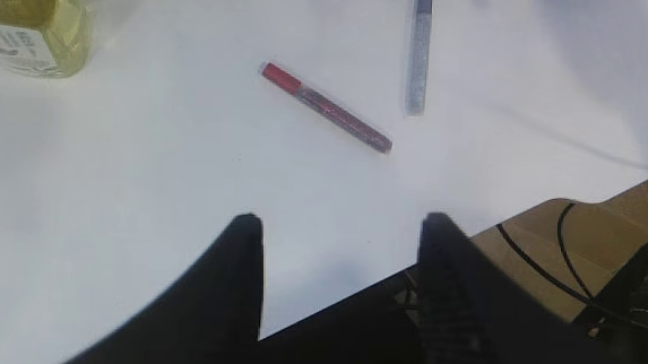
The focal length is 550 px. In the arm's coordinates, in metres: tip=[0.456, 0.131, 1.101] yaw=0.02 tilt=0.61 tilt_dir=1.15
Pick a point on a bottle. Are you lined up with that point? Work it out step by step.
Bottle: pixel (28, 14)
Spot straight below the gripper: (212, 217)
Offset right in the picture ~ -0.114 m
Offset up in the picture ~ 0.113 m
Picture right, in the arm's axes = (cos(yaw), sin(yaw)) = (cos(0.02), sin(0.02)) = (1.000, 0.020)
Picture up, in the arm's axes = (-sin(yaw), cos(yaw)) = (-0.020, 1.000)
Move = offset right * picture right + offset up * picture up = -0.114 * (1.000, 0.020) + 0.113 * (-0.020, 1.000) = (-0.116, 0.111) m
New position = tip + move = (0.456, 0.131) + (-0.116, 0.111) = (0.340, 0.242) m
Length of the move = sqrt((-0.116)**2 + 0.111**2) = 0.161 m
Lined up (within 0.02 m)? 0.161 >= 0.02, so no
